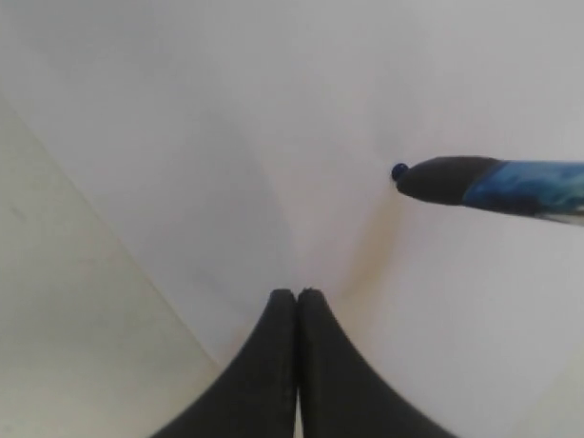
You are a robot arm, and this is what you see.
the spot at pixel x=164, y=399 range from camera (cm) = 12.4
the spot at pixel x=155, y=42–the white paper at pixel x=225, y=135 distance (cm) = 2.8
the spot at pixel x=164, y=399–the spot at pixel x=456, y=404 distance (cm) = 10.5
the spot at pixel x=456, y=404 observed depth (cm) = 17.2
